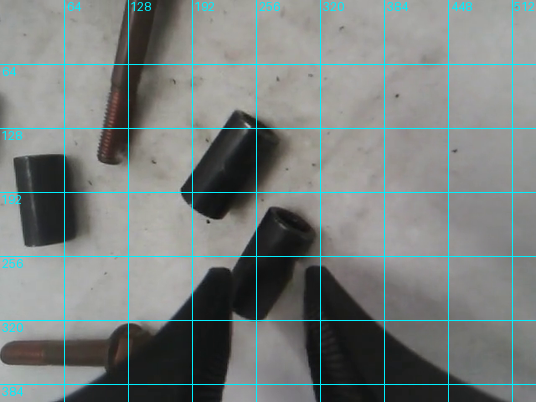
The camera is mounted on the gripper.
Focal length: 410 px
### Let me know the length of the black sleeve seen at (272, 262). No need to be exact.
4 centimetres

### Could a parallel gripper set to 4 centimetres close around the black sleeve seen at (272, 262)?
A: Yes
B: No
A

